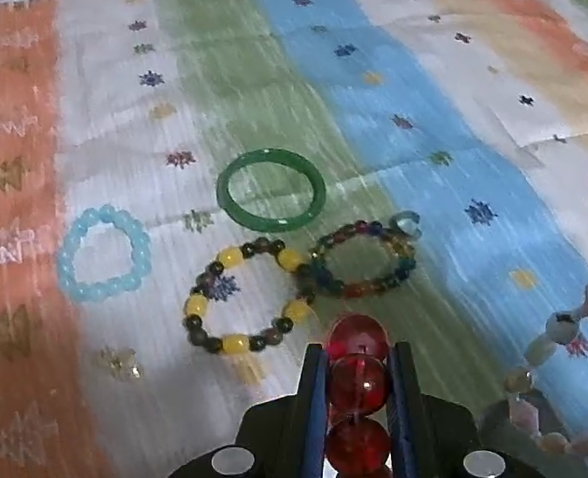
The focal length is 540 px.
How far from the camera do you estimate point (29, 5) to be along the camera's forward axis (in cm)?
53.3

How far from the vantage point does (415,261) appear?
343 mm

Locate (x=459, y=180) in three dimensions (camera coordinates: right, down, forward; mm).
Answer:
(125, -44, 393)

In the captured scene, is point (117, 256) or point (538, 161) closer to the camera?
point (117, 256)

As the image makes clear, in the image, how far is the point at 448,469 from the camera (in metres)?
0.078

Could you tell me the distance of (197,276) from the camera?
0.322 meters

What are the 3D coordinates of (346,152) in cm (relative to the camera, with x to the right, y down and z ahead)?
(4.0, -6.7, 40.8)

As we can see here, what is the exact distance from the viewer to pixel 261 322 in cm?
30.3

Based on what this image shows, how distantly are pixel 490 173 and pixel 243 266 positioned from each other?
21.1 cm

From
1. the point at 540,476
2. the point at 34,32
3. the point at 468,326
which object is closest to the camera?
the point at 540,476

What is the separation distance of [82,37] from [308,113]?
0.258 meters

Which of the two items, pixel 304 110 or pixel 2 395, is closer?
pixel 2 395

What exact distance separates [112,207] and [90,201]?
1.8 cm

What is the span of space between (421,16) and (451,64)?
4.40 inches

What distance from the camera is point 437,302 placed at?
0.322 m

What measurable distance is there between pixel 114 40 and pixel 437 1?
0.394 meters

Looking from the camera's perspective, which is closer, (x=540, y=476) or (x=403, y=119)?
(x=540, y=476)

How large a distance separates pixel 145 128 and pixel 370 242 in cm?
19.8

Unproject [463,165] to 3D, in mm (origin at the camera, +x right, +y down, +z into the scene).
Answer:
(133, -58, 405)

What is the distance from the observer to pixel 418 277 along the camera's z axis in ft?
1.094

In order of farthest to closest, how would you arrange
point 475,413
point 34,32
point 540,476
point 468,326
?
point 34,32, point 468,326, point 475,413, point 540,476

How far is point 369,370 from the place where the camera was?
0.358ft

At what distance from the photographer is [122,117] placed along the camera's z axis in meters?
0.413
